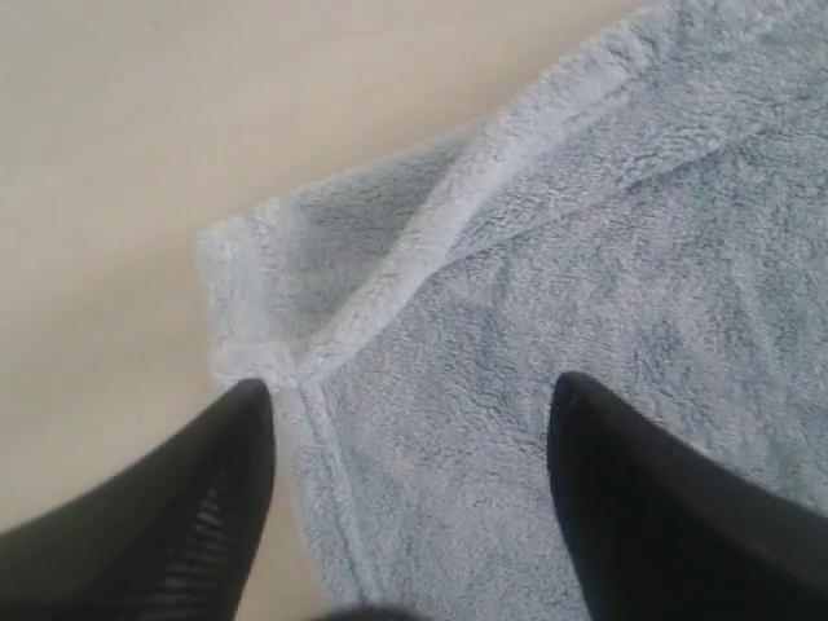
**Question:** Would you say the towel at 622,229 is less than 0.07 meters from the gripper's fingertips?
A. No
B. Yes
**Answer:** A. No

